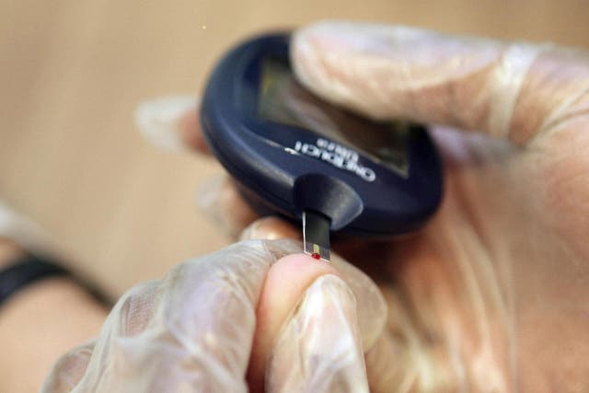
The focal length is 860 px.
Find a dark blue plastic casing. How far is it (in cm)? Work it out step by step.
Location: (304, 172)
Endpoints: (204, 98), (423, 222)
Span in pixels = √((423 - 204)² + (222 - 98)²) = 252 px
Physical span ≈ 5.8 cm
Depth = focal length · physical span / span in pixels = 860 · 5.8 / 252 = 19.8 cm
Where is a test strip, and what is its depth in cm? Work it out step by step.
Location: (316, 235)
Endpoints: (311, 210), (320, 259)
Span in pixels = √((320 - 311)² + (259 - 210)²) = 50 px
Physical span ≈ 1.1 cm
Depth = focal length · physical span / span in pixels = 860 · 1.1 / 50 = 18.9 cm
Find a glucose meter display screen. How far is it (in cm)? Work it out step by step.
Location: (328, 118)
Endpoints: (261, 83), (407, 158)
Span in pixels = √((407 - 261)² + (158 - 83)²) = 164 px
Physical span ≈ 4.3 cm
Depth = focal length · physical span / span in pixels = 860 · 4.3 / 164 = 22.5 cm
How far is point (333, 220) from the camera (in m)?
0.194
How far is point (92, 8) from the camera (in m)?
0.316
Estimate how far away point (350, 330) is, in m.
0.166
